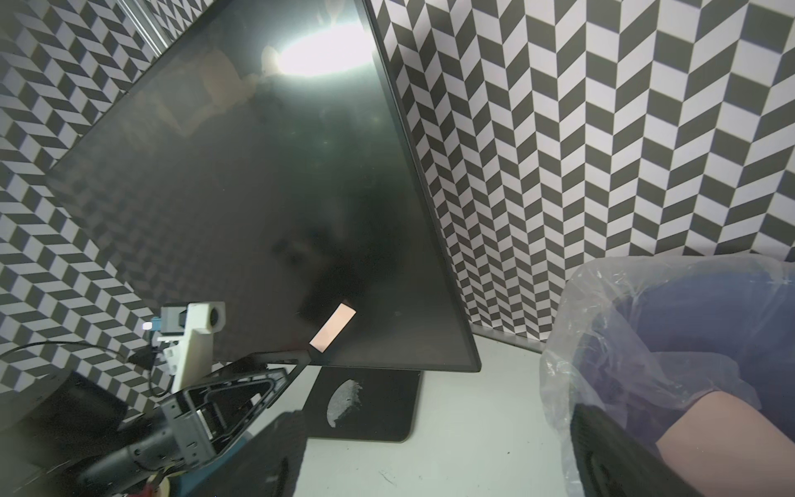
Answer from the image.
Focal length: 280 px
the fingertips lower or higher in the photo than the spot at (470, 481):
higher
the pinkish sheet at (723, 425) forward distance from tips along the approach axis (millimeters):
72
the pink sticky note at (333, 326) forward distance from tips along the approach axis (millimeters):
199
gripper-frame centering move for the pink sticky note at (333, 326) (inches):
left by 4.0, then down by 5.0
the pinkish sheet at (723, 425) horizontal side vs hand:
right
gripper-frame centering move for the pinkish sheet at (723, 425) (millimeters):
right by 227, then down by 107
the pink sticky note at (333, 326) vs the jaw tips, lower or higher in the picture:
higher
